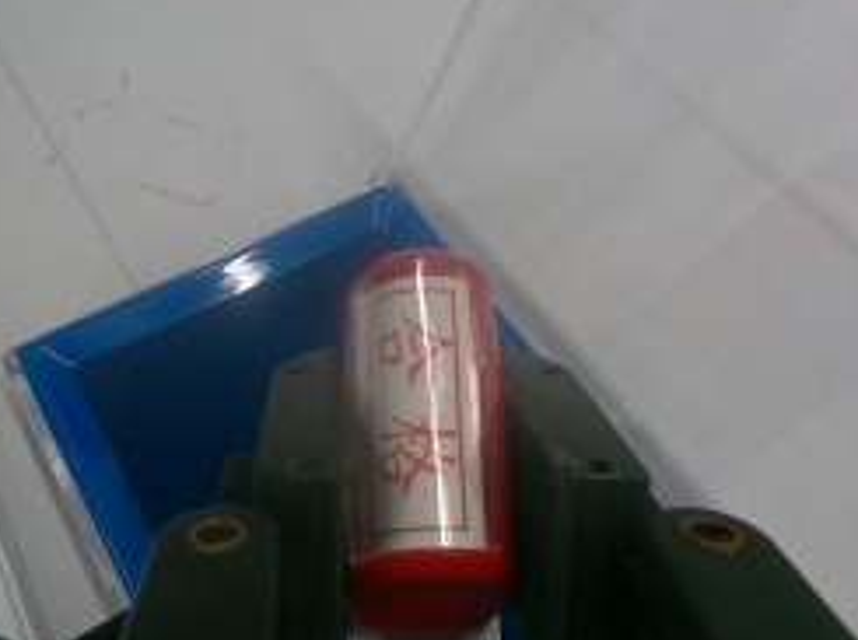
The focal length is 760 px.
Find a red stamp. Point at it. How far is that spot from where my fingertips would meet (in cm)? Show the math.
Where the fingertips would meet: at (409, 417), depth ≈ 11.2 cm
Red stamp: at (425, 494), depth ≈ 7.9 cm
Ahead = object depth - fingertip depth = 7.9 - 11.2 = -3.3 cm
Right of the fingertips ≈ -0.1 cm
Down from the fingertips ≈ 0.6 cm
Straight-line distance = √(ahead² + right² + down²) = √((-3.3)² + (-0.1)² + 0.6²) = 3.4 cm
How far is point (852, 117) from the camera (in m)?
0.204
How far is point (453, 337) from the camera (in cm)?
8.8
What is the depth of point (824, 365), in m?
0.165
